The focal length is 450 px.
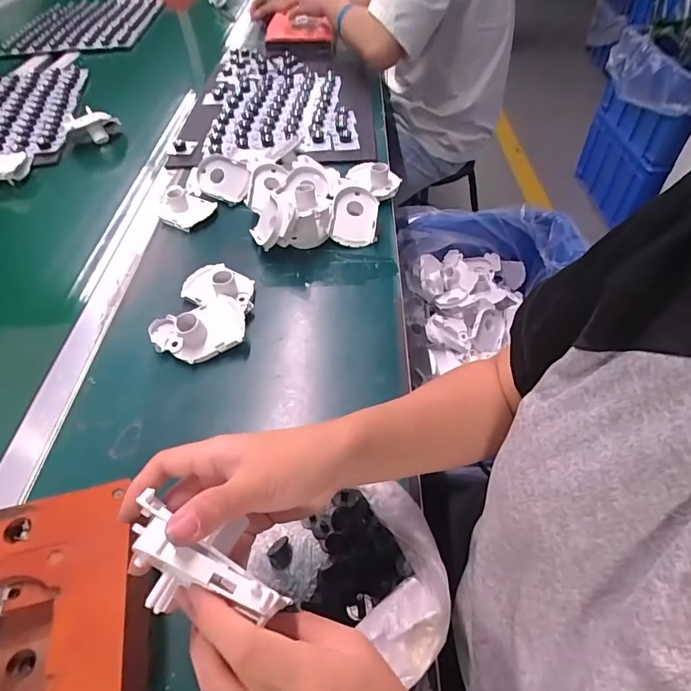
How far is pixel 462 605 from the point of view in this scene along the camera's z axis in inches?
14.30

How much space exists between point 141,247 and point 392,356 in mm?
384

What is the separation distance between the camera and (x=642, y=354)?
0.228m

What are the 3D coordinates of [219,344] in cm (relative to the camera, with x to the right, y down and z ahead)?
(-13.6, -0.1, 48.7)

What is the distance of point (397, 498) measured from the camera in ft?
1.216

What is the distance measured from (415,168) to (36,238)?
2.655ft

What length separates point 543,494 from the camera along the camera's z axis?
0.261 meters

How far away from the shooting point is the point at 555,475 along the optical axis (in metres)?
0.257

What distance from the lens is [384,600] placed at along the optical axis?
0.317 metres

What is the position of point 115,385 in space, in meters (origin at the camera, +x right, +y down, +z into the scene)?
(-0.242, 0.042, 0.475)

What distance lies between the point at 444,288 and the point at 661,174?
0.990 metres

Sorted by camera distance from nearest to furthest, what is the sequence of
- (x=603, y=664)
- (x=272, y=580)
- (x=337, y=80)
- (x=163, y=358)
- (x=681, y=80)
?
(x=603, y=664)
(x=272, y=580)
(x=163, y=358)
(x=337, y=80)
(x=681, y=80)

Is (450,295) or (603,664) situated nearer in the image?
(603,664)

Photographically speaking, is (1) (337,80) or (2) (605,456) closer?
(2) (605,456)

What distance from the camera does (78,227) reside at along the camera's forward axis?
2.684 feet

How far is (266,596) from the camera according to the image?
215 millimetres

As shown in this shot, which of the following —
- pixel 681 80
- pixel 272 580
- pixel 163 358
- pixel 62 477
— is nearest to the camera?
pixel 272 580

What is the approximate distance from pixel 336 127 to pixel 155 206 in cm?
33.8

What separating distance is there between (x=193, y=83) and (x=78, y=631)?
1.994 m

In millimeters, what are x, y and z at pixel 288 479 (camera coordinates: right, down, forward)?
(-32, 75, 254)

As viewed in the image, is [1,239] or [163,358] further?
[1,239]

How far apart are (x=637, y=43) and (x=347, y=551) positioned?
63.35 inches

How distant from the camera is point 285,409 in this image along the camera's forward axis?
17.86 inches
